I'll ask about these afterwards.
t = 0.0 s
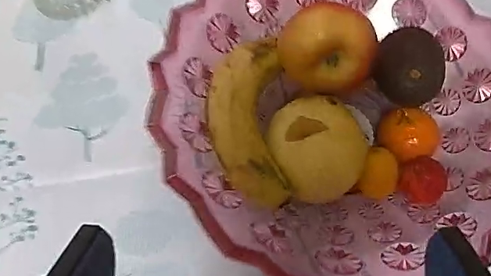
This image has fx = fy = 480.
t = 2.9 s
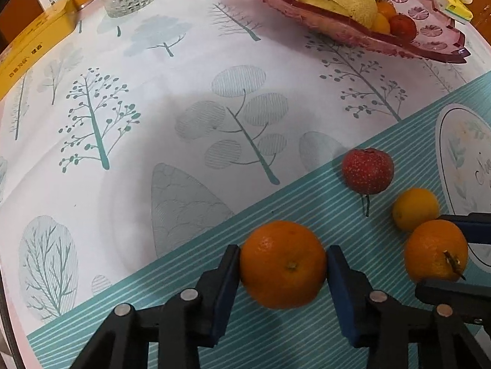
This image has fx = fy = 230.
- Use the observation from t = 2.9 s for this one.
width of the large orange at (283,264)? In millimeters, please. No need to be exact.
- 41 mm.
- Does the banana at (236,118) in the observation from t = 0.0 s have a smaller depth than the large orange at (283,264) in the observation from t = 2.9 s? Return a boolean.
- False
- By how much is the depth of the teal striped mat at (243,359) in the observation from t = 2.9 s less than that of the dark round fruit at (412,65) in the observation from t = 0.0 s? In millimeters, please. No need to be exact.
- 199 mm.
